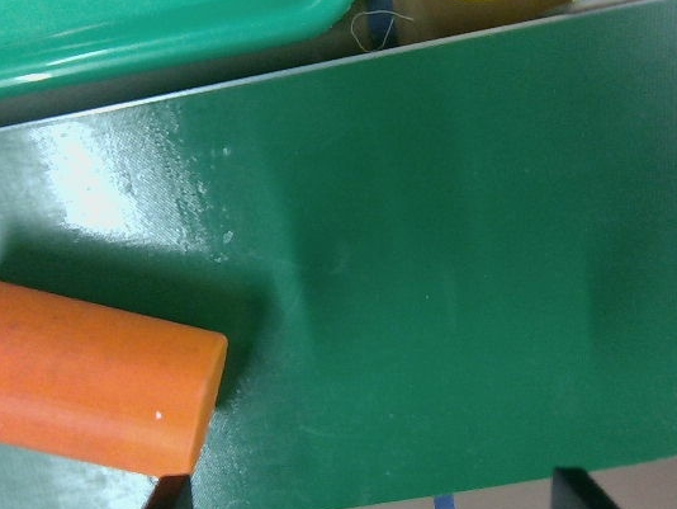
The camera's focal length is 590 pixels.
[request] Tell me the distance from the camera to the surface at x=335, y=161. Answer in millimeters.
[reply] Relative to the camera, the surface at x=335, y=161 sits at a depth of 173 millimetres.
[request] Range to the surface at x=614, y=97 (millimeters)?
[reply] Seen from the camera, the surface at x=614, y=97 lies at a depth of 169 millimetres.
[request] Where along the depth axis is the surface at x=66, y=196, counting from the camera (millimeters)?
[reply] From the lens, the surface at x=66, y=196 is about 175 millimetres away.
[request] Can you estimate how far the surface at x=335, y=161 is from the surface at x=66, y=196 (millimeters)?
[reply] Measured in 3D, the distance from the surface at x=66, y=196 to the surface at x=335, y=161 is 81 millimetres.
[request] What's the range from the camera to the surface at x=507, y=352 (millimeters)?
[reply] Measured from the camera, the surface at x=507, y=352 is 191 millimetres away.
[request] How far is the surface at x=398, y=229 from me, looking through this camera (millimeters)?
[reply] From the viewpoint of this photo, the surface at x=398, y=229 is 179 millimetres away.
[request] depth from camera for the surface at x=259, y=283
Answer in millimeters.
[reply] The surface at x=259, y=283 is at a depth of 183 millimetres.
